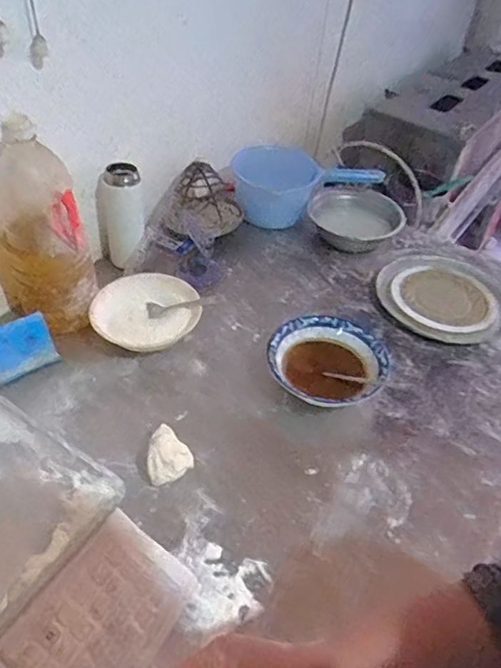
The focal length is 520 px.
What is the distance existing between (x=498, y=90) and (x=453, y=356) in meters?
1.751

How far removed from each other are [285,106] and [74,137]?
67.6 cm

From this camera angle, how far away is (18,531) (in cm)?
50.4

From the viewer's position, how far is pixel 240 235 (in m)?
1.074

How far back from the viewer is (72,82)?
774 millimetres

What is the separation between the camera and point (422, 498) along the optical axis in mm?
664

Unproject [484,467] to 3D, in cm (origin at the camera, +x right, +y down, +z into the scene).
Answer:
(31.8, 18.2, 70.5)

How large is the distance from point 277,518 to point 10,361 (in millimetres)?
444

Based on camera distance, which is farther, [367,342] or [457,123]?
[457,123]

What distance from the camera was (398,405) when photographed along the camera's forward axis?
2.528 ft

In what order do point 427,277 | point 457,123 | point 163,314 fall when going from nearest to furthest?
point 163,314
point 427,277
point 457,123

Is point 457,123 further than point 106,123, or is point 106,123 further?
point 457,123

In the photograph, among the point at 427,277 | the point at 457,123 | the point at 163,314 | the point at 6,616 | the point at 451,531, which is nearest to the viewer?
the point at 6,616

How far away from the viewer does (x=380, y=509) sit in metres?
0.649

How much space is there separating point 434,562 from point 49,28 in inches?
32.84

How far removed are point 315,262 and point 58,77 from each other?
553 millimetres

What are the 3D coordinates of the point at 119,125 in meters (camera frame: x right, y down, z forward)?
(-0.226, -0.359, 0.892)

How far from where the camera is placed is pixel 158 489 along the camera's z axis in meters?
0.648

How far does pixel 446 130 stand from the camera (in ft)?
5.182

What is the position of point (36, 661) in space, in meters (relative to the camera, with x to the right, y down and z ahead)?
(-0.188, 0.287, 0.453)

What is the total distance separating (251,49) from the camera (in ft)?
4.040

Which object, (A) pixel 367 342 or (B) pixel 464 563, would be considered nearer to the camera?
(B) pixel 464 563

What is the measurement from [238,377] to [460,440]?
336 mm
